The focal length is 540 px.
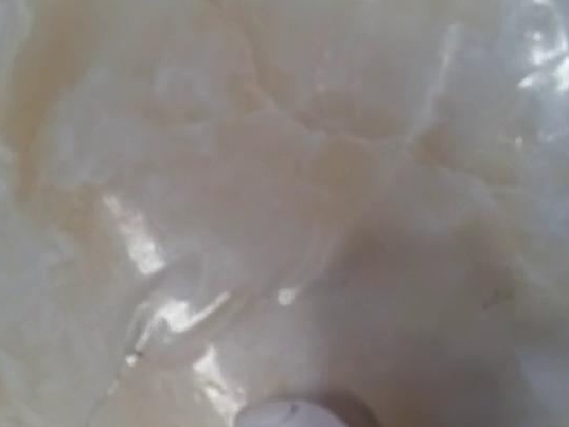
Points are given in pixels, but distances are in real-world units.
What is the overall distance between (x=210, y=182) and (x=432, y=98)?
0.148 ft

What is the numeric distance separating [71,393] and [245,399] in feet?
0.141

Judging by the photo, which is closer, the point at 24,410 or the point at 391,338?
the point at 391,338

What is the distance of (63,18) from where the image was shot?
0.116 m

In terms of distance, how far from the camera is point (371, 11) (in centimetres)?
9.7

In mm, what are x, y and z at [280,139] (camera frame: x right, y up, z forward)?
(-1, 14, 102)

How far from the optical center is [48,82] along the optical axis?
0.384 feet

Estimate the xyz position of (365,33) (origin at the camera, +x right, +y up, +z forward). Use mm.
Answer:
(15, 33, 97)

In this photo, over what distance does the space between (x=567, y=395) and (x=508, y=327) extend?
1.7cm

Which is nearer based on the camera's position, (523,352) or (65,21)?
(523,352)

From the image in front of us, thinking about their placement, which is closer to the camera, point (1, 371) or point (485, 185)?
point (485, 185)

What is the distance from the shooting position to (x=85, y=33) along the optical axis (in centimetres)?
11.4

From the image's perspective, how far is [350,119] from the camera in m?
0.098

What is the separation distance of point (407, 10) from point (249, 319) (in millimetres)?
66

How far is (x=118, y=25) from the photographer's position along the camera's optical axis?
0.112m

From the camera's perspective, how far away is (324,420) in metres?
0.098

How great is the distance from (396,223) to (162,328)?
0.052 m

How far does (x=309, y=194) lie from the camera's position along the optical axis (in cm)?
10.0

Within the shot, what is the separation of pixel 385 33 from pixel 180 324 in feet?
0.228

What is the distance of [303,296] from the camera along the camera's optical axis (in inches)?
3.98

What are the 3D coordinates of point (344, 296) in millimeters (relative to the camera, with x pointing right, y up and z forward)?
(11, -15, 99)
